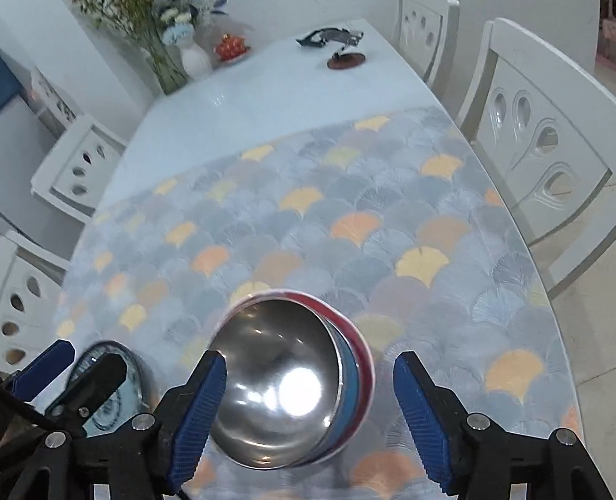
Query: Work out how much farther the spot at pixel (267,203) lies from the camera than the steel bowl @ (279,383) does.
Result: 22.8 cm
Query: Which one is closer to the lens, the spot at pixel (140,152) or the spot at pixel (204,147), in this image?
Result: The spot at pixel (204,147)
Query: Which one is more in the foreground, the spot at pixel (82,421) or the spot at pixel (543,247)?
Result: The spot at pixel (82,421)
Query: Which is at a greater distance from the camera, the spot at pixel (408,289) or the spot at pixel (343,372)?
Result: The spot at pixel (408,289)
